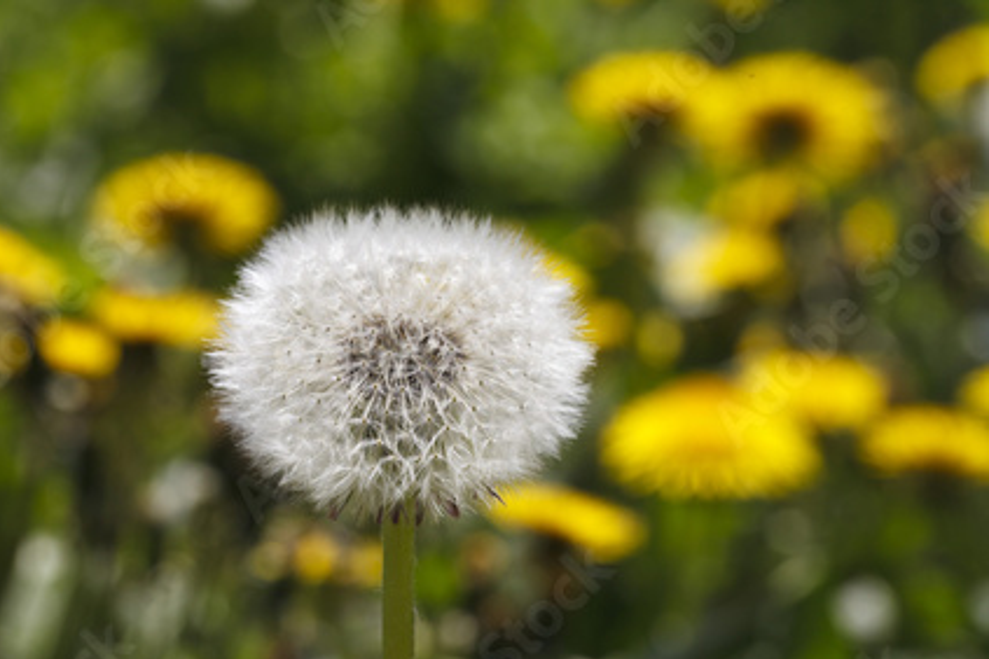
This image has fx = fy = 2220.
Depth to the green stem at pixel 398,646, please.
Roughly 22.5 cm
Depth to the dandelion seed at pixel 400,358, please.
Roughly 24.0 cm
Depth to the spot at pixel 120,491, please.
Roughly 41.5 cm
Depth to the yellow dandelion flower at pixel 707,445, please.
Roughly 47.3 cm
Depth to the spot at pixel 711,440, please.
Roughly 47.4 cm
Depth to the spot at pixel 323,421, please.
Roughly 23.9 cm
Camera distance of the spot at pixel 272,358?
Roughly 24.5 cm
how far between the dandelion seed at pixel 400,358 and the green stem at pixel 398,646
Roughly 3.3 cm
